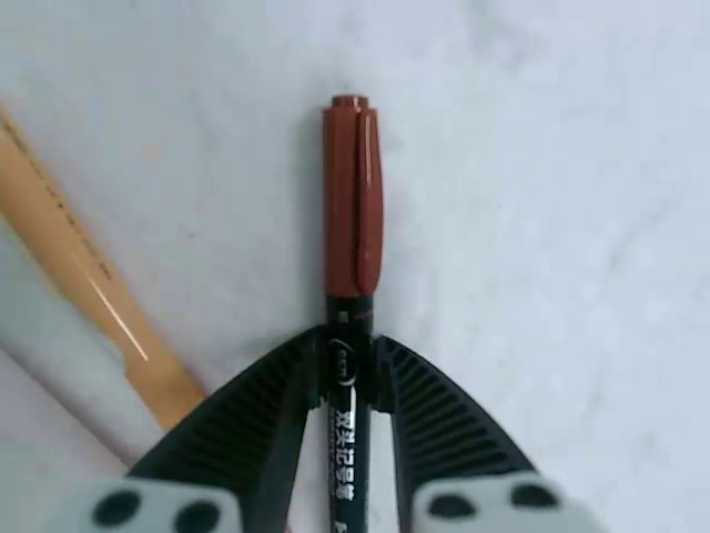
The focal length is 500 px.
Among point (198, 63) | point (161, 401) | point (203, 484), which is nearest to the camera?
point (203, 484)

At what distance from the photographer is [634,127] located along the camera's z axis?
118 millimetres

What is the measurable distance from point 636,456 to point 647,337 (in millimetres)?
38

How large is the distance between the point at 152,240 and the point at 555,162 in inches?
3.90

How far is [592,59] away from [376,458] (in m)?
0.118

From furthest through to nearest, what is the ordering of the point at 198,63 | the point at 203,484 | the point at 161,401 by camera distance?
the point at 161,401 > the point at 198,63 > the point at 203,484

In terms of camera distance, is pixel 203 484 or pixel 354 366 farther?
pixel 354 366

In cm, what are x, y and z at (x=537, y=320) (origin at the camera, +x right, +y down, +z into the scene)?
(4.5, 1.4, 13.1)

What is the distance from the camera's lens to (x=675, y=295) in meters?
0.131

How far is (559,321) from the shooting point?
5.18 inches

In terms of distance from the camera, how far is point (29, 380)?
129mm

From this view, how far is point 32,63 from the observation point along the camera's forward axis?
0.356ft

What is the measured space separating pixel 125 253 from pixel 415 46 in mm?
84

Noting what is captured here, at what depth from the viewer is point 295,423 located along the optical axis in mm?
106

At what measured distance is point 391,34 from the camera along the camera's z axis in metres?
0.110

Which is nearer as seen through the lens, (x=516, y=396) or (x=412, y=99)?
(x=412, y=99)

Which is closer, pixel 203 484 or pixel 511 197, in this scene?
pixel 203 484

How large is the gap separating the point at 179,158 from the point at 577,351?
0.369ft

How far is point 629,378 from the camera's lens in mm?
137

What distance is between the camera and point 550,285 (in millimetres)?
129

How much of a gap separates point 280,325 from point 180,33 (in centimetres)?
7.1

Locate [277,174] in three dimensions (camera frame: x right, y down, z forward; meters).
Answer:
(-0.021, -0.022, 0.119)

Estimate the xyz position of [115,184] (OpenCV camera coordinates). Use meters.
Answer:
(-0.059, -0.019, 0.118)
